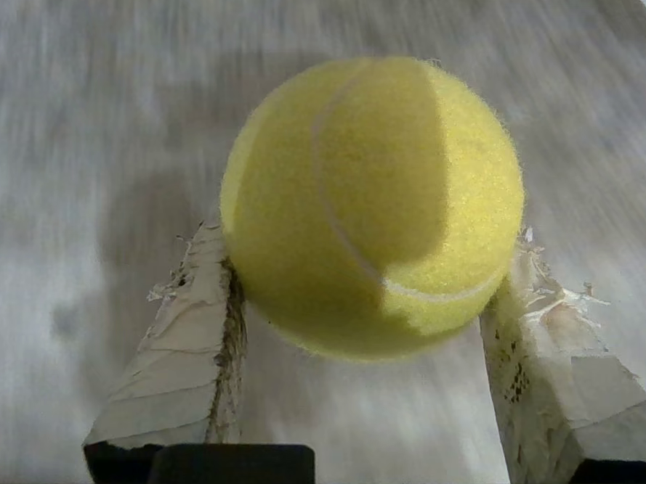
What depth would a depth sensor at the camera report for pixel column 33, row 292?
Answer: 8.9 inches
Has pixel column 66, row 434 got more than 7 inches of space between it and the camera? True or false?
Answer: True
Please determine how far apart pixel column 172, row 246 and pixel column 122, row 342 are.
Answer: 2.9 inches
